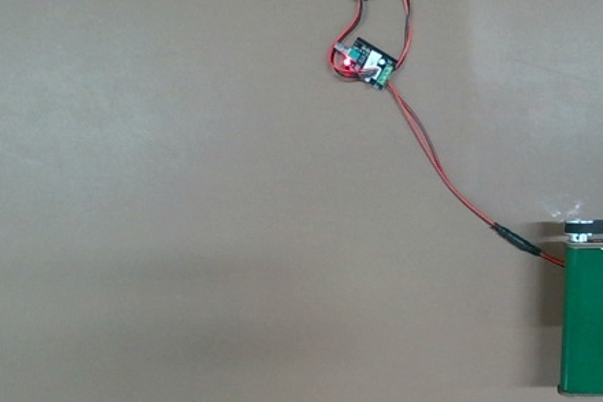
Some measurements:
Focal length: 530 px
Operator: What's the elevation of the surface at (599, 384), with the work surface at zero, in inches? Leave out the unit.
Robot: 2.8
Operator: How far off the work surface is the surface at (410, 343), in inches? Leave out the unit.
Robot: 0.0
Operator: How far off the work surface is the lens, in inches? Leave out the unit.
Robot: 23.0
